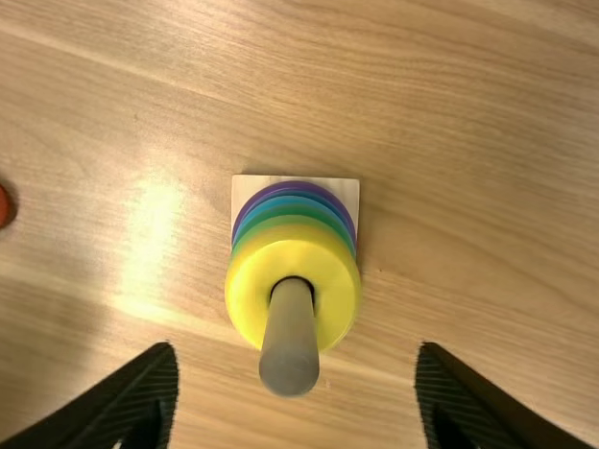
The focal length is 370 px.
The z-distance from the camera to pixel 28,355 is 27.8 centimetres.
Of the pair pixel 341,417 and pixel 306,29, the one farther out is pixel 341,417.
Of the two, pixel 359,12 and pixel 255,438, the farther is pixel 255,438.
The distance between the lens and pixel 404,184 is 26.2 centimetres.
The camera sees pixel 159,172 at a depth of 25.9 centimetres.
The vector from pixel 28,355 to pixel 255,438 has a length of 18.6 centimetres.
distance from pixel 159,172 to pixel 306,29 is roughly 13.8 centimetres
